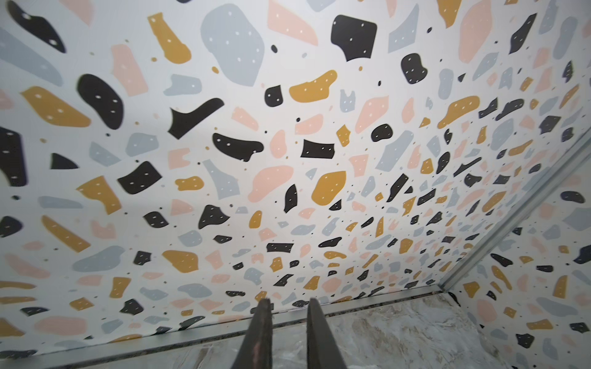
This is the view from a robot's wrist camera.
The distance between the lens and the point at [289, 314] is 50.3 centimeters.
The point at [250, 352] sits 6.4 centimeters from the camera.
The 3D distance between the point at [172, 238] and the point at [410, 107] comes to 37.9 centimeters.
